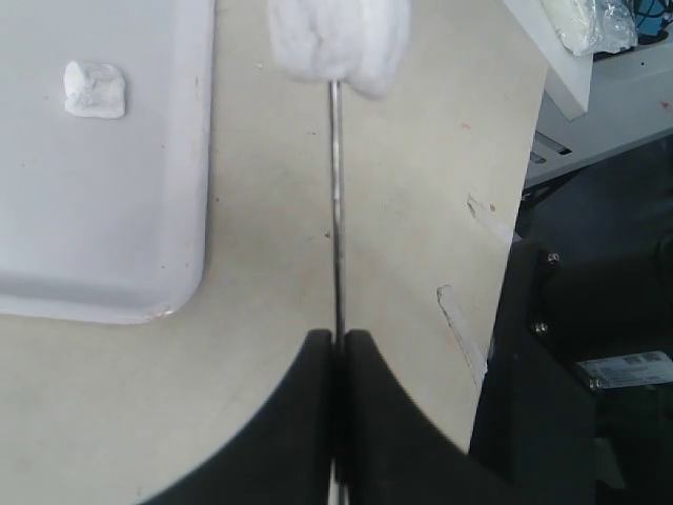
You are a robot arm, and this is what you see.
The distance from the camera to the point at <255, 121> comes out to 0.310 m.
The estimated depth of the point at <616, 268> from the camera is 0.354 m.
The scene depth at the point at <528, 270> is 0.403 m.
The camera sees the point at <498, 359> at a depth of 0.361 m.
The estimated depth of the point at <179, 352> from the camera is 0.231 m.
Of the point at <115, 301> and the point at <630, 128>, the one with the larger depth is the point at <630, 128>.
